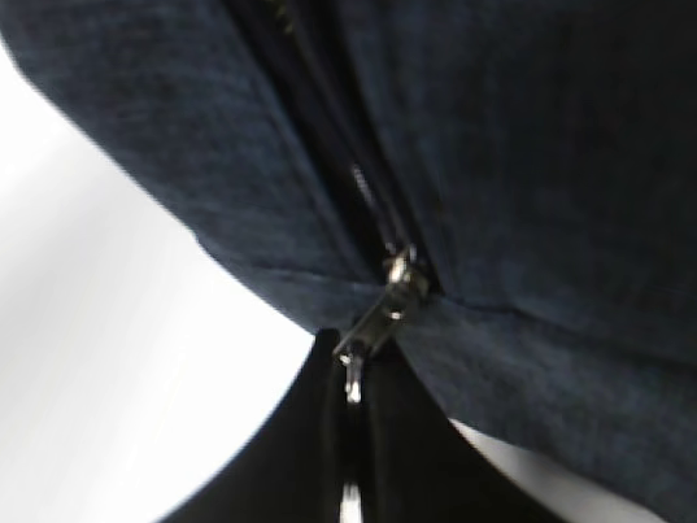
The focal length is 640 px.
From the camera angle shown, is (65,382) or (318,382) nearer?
(318,382)

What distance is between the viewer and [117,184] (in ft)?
0.91

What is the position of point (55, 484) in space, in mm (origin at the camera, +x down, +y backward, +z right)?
(73, -214, -96)

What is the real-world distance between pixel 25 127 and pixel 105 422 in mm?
188

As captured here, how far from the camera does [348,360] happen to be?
0.10 m

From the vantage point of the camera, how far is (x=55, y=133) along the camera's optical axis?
31.7 cm

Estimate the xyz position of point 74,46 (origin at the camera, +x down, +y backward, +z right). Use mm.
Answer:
(-22, -67, -28)

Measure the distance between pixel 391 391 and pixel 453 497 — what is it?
0.084 feet

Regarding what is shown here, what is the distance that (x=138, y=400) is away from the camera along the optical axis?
21.6 cm

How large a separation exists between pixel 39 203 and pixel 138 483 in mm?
153

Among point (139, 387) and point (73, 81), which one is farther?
point (139, 387)

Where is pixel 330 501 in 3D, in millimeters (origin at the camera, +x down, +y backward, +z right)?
(25, -68, -2)

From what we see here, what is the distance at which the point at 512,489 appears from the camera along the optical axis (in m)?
0.07

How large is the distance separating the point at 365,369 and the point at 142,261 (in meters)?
0.17

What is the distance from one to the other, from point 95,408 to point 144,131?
0.17 m

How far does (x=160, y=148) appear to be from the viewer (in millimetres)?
79

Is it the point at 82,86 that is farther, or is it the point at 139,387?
the point at 139,387

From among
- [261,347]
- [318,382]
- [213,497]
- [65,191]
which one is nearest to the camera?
[213,497]

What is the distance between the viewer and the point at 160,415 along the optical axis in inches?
8.25

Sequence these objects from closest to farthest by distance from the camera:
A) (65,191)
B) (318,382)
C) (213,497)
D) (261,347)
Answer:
(213,497) → (318,382) → (261,347) → (65,191)

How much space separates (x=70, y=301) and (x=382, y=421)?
0.20 meters

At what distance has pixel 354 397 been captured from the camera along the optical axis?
0.343 feet

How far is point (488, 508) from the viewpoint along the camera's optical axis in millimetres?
67
